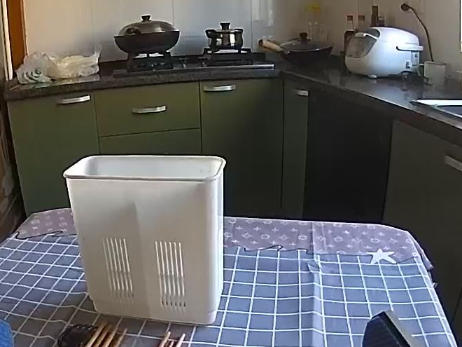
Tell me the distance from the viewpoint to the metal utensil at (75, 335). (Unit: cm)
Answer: 41.2
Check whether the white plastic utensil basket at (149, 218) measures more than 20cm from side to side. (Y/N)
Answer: N
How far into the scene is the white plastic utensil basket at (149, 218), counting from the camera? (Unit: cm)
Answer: 38.2
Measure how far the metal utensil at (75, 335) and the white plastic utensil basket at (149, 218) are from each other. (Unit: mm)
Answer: 147
